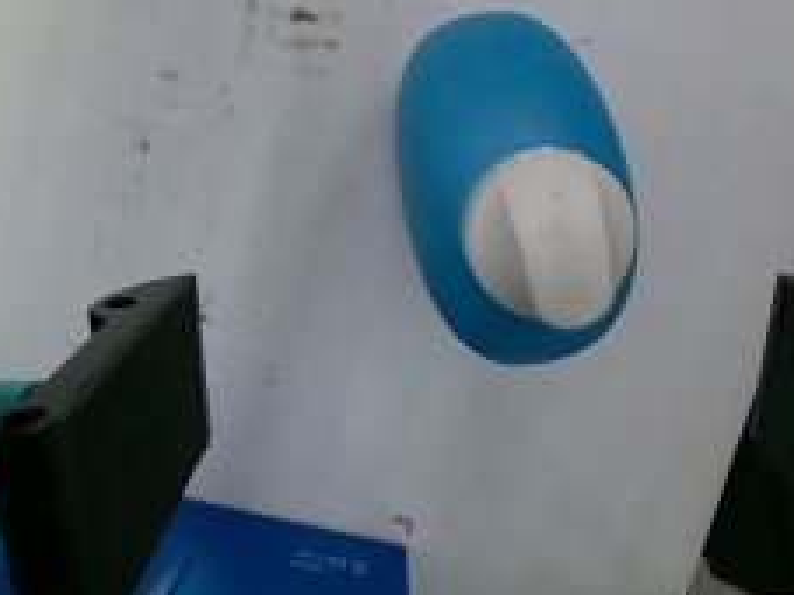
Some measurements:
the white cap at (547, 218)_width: 3 cm
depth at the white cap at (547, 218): 14 cm
